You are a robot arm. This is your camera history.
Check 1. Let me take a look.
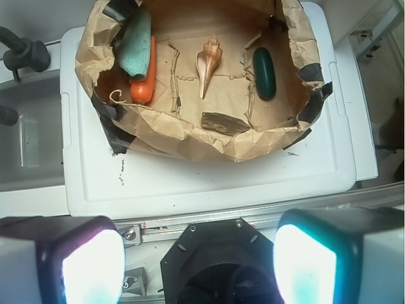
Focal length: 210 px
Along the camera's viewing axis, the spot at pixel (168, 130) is 0.179 m out.
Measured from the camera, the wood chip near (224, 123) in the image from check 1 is 0.287 m away.
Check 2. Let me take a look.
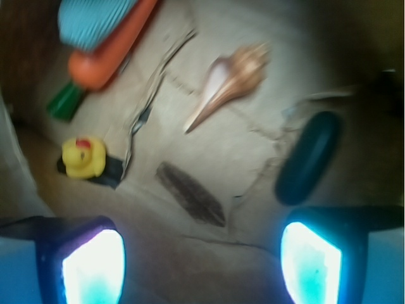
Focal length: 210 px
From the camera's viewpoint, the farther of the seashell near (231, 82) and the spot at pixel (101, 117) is the spot at pixel (101, 117).
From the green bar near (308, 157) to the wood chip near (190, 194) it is 0.089 m.
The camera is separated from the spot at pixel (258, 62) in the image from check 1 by 0.282 m.
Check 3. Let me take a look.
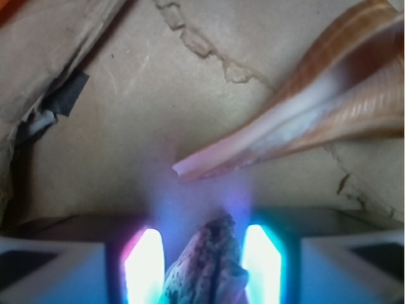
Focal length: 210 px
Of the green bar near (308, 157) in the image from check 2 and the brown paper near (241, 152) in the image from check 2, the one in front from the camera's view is the green bar.
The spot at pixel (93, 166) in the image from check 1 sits 0.294 m from the camera.
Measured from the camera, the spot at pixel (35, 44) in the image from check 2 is 0.156 m away.
